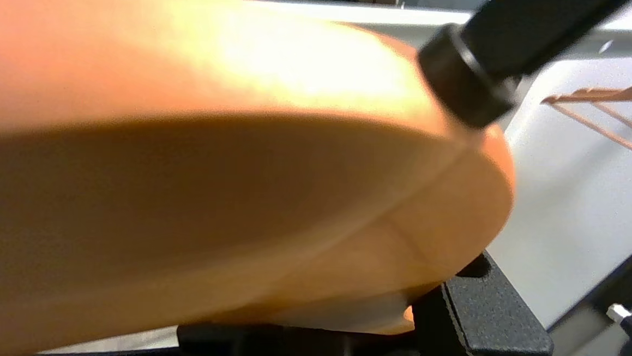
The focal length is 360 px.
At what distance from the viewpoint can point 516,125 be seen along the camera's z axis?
1459 millimetres

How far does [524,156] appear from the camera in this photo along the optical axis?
4.866ft

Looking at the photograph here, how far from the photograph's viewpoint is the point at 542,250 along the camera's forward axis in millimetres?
1516

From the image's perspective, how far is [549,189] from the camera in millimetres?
1434

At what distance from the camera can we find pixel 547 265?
59.56 inches

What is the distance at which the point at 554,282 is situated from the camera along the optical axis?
1507 millimetres

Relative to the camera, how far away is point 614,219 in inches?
49.87

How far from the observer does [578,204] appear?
135.8cm

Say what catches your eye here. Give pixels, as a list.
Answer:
- orange hanger (209,190)
